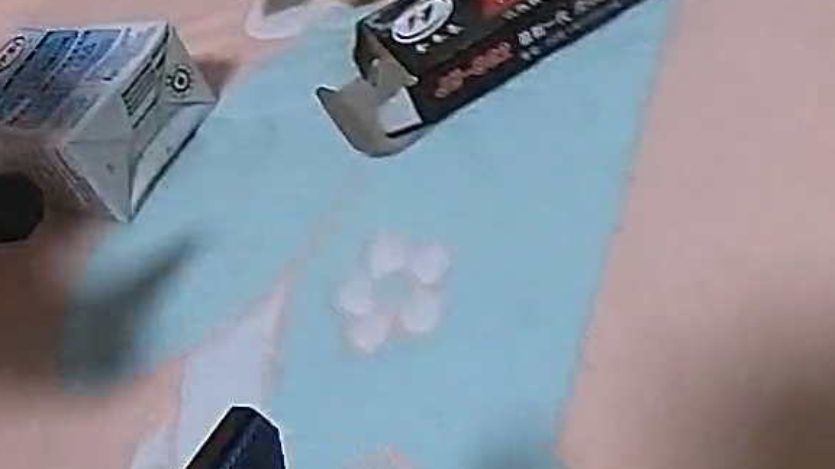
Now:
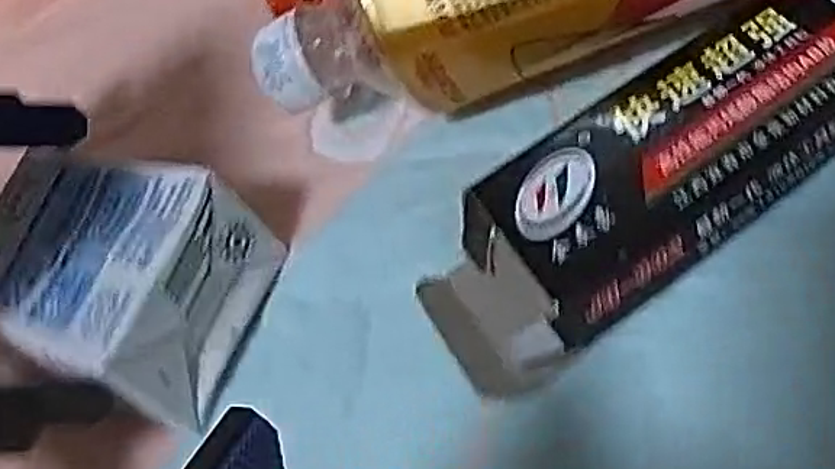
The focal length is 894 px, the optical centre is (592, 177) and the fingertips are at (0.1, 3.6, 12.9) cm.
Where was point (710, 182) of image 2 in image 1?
[530, 7]
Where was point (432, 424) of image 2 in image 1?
[316, 182]
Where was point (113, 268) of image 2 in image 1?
[85, 84]
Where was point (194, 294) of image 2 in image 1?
[143, 113]
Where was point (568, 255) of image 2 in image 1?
[427, 50]
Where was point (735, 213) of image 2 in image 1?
[549, 32]
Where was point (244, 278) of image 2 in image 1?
[182, 112]
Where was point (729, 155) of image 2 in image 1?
out of view
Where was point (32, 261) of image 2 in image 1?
[16, 93]
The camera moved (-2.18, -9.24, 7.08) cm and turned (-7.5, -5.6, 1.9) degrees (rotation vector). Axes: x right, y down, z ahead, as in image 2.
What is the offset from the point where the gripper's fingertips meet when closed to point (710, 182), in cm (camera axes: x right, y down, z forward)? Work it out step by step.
Same point in image 1: (530, 7)
Lens distortion: small
Without the rotation = (530, 7) rotated by (7.5, 5.6, -1.9) degrees = (609, -117)
Shift in y = -117 - 182 = -299 px
Pixels from centre = -117 - 177 = -294 px
Depth = (focal length * move down - pixels from centre * move ahead) / shift = (894 * (-9.24) - (-294) * 7.08) / (-299) = (-8260.56 - (-2081.52)) / (-299) = -6179.04 / (-299) = 20.7 cm
Right of the camera = (x - centre x) * depth / focal length = (710 - 592) * 20.7 / 894 = 2.7 cm
Down from the camera = (y - centre y) * depth / focal length = (182 - 177) * 20.7 / 894 = 0.1 cm
From the fingertips = (right, down, depth) - fingertips = (2.7, 0.1, 20.7) - (0.1, 3.6, 12.9) = (2.6, -3.5, 7.8) cm
Between the fingers? no
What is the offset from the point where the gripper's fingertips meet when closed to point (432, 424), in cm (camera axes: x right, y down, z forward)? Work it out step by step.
Same point in image 1: (316, 182)
Lens distortion: small
Without the rotation = (316, 182) rotated by (7.5, 5.6, -1.9) degrees = (406, 73)
Shift in y = 73 - 424 = -351 px
Pixels from centre = 73 - 177 = -104 px
Depth = (focal length * move down - pixels from centre * move ahead) / shift = (894 * (-9.24) - (-104) * 7.08) / (-351) = (-8260.56 - (-736.32)) / (-351) = -7524.24 / (-351) = 21.4 cm
Right of the camera ~ -4.0 cm
Down from the camera ~ 6.2 cm
From the fingertips = (right, down, depth) - fingertips = (-4.0, 6.2, 21.4) - (0.1, 3.6, 12.9) = (-4.1, 2.6, 8.5) cm
Between the fingers? no
